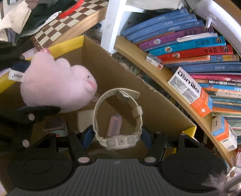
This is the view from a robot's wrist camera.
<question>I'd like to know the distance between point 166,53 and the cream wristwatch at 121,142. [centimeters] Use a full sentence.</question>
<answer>The direct distance between point 166,53 and the cream wristwatch at 121,142 works out to 27.6cm.</answer>
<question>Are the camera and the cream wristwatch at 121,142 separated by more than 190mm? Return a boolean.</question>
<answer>False</answer>
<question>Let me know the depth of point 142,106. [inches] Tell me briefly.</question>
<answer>Measured from the camera, point 142,106 is 6.6in away.</answer>
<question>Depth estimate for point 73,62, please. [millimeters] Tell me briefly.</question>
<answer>The distance between the lens and point 73,62 is 202mm.</answer>
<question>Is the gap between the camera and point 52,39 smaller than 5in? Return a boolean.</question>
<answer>False</answer>
